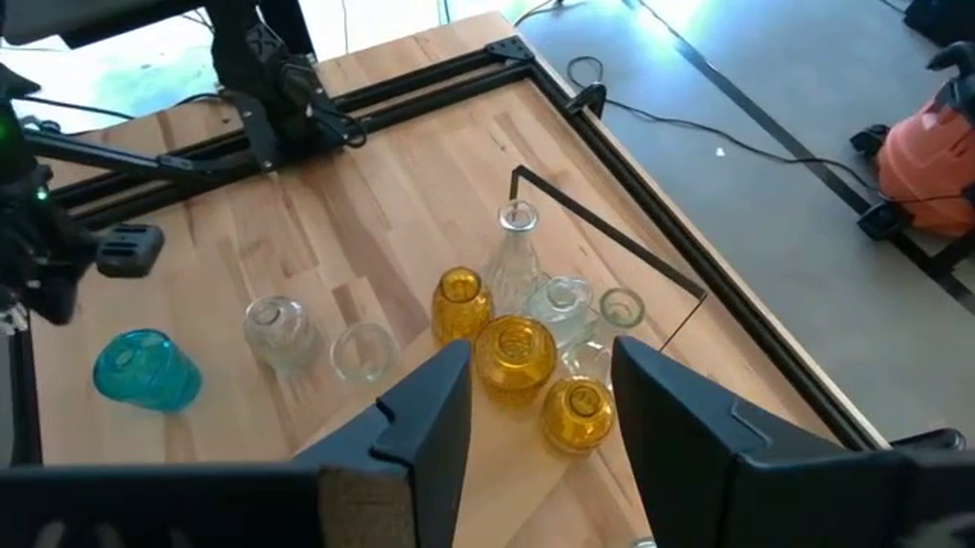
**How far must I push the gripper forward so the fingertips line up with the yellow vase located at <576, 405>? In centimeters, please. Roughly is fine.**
23

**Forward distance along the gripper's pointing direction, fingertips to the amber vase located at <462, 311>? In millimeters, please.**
294

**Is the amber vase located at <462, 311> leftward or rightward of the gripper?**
left

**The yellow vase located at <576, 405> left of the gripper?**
No

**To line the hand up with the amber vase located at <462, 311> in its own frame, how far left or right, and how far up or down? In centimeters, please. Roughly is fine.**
left by 4 and down by 12

